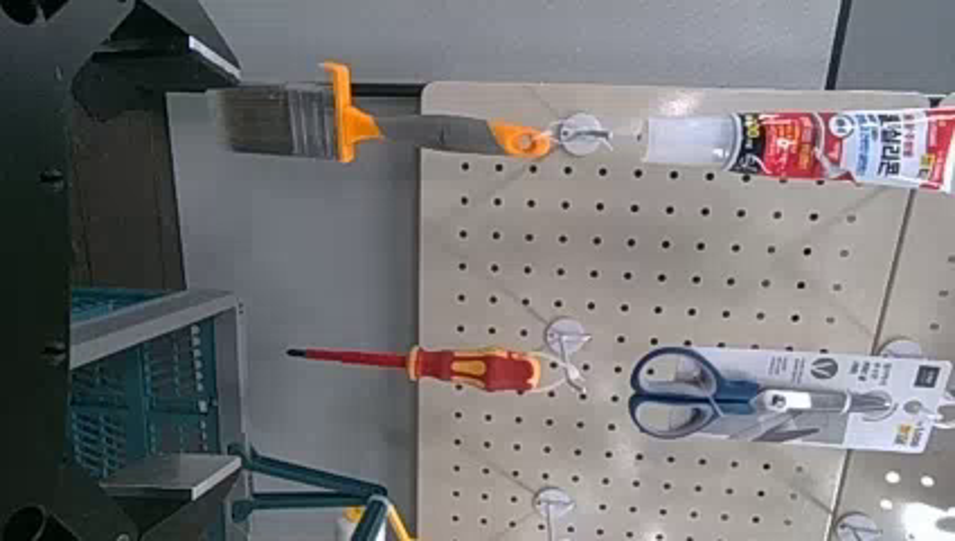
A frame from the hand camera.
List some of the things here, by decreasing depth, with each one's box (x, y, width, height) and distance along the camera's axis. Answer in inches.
1. white pegboard hook: [534, 487, 40, 54], 18.6 in
2. beige pegboard: [840, 192, 115, 349], 17.4 in
3. white pegboard hook: [538, 318, 54, 76], 17.1 in
4. white pegboard hook: [878, 338, 77, 93], 16.4 in
5. beige pegboard: [419, 83, 504, 458], 16.4 in
6. white pegboard hook: [550, 113, 63, 43], 15.6 in
7. blue scissors: [628, 347, 264, 93], 14.1 in
8. red screwdriver: [286, 347, 255, 45], 14.1 in
9. orange gray paintbrush: [212, 63, 340, 99], 13.3 in

